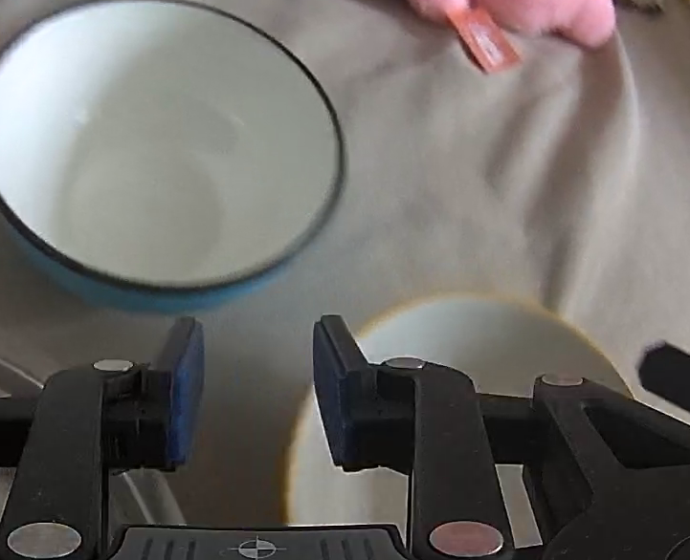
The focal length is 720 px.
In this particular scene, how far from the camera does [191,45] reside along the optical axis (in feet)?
0.95

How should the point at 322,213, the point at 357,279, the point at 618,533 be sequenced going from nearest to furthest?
the point at 618,533, the point at 322,213, the point at 357,279

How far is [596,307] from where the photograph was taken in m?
0.38

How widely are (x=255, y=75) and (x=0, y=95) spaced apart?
10.7 cm

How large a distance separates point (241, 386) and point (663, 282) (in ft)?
0.87

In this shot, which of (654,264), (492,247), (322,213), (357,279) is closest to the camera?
(322,213)

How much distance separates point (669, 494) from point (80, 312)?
25.0cm

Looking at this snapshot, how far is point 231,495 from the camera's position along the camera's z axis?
0.27 meters

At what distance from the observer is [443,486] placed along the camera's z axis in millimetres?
77

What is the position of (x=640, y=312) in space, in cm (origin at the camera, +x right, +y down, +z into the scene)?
(17.0, 2.4, 38.8)

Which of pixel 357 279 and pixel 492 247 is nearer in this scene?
pixel 357 279

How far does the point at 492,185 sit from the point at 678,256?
0.14 metres

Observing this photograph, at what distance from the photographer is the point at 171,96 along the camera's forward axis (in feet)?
0.98

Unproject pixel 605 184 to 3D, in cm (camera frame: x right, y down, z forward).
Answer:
(16.1, -5.4, 41.9)

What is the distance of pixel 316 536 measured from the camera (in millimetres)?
68

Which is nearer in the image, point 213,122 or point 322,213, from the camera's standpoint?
point 322,213

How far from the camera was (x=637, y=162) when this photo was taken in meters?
0.45

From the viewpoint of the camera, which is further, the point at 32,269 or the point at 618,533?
the point at 32,269

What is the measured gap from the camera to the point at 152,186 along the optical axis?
0.31m

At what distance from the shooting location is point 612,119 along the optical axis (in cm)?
45.2

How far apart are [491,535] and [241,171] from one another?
0.25m

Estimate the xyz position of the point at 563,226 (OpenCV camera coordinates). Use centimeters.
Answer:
(12.4, -2.7, 39.3)

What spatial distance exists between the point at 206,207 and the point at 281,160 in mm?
47
